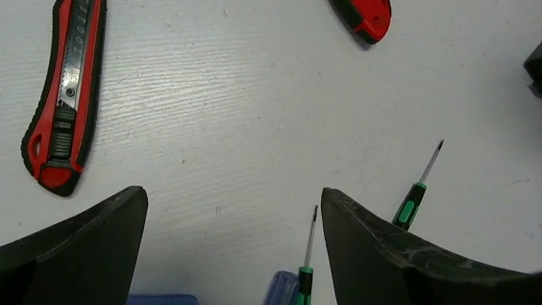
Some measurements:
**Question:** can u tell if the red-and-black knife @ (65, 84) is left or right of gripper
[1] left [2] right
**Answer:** 1

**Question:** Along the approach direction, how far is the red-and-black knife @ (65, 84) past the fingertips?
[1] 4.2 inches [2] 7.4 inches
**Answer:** 1

